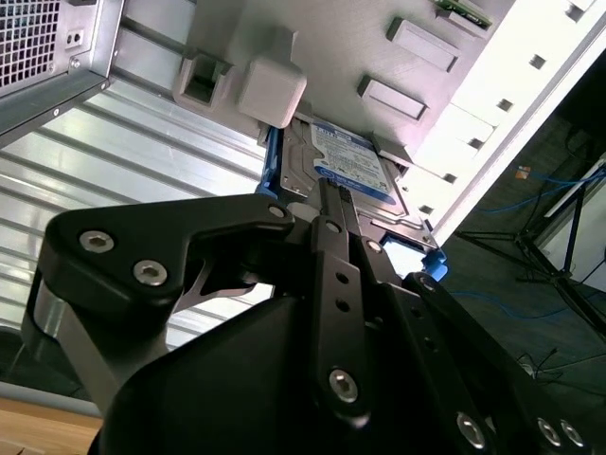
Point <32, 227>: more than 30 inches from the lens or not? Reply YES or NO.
NO
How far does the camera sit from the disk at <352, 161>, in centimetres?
about 27.0 centimetres
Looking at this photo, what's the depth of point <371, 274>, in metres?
about 0.111 metres
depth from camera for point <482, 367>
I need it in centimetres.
about 9.6 centimetres
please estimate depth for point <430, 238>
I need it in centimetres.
about 22.7 centimetres
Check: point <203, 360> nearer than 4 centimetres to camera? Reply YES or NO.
NO
